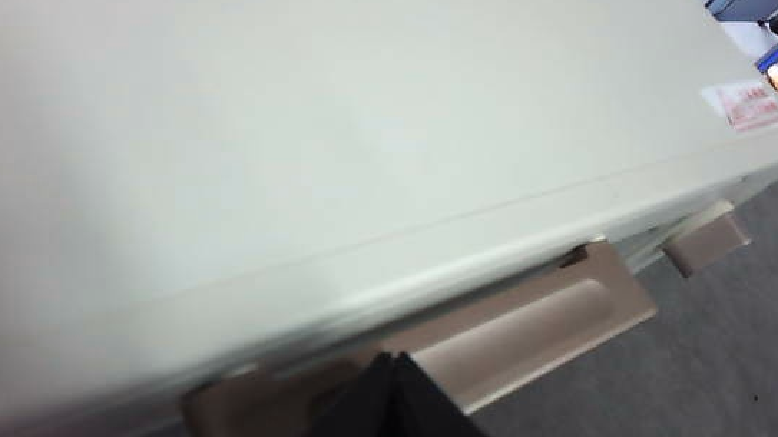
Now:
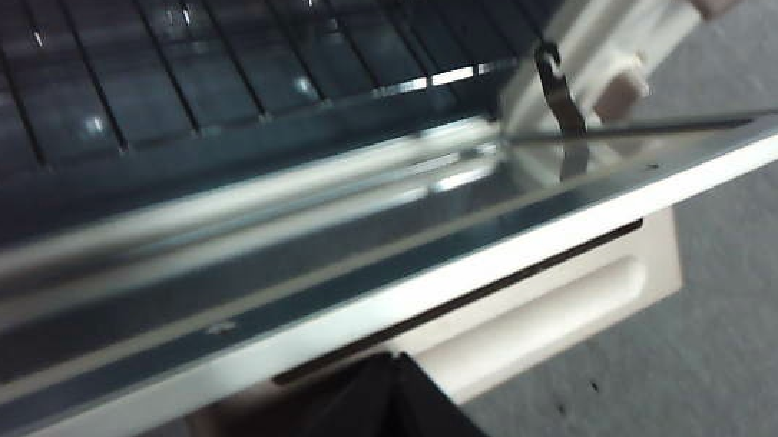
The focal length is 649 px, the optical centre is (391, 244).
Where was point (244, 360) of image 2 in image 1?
moved
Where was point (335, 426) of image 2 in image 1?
on the gripper
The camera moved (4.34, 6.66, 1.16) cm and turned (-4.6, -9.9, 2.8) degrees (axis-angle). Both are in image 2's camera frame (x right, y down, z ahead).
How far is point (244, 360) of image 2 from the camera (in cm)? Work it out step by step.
Match in image 1: it moved, so can't triangulate
Depth by eye ≈ 11.4 cm
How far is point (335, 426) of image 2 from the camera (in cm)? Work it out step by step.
Match in image 1: it moves with the camera, so can't triangulate
Depth by eye ≈ 9.8 cm
